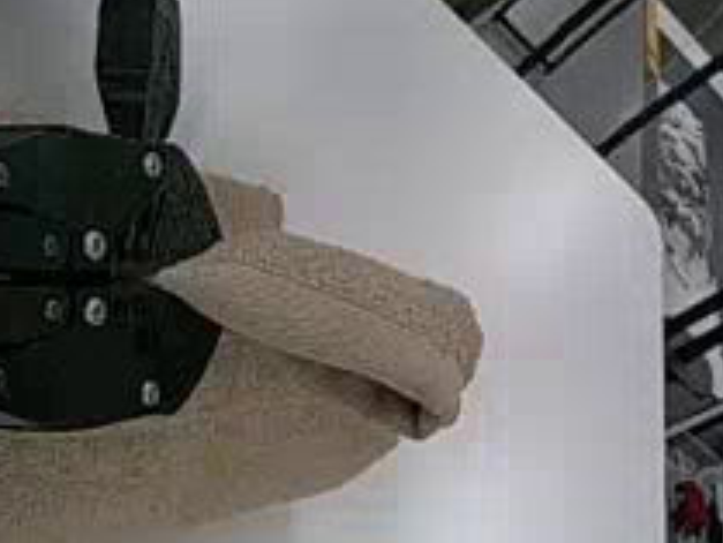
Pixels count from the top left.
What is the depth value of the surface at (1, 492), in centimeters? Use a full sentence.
The depth of the surface at (1, 492) is 28.5 cm.

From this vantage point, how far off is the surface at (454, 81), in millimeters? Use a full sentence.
The z-distance from the camera to the surface at (454, 81) is 740 mm.

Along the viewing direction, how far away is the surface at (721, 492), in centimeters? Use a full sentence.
Along the camera's viewing axis, the surface at (721, 492) is 193.8 cm out.

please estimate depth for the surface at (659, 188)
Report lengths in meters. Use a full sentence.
Measured from the camera, the surface at (659, 188) is 3.281 m away.

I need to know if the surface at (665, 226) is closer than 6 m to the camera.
Yes

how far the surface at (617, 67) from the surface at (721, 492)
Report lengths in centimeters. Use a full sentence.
The segment joining the surface at (617, 67) and the surface at (721, 492) has a length of 265.0 cm.

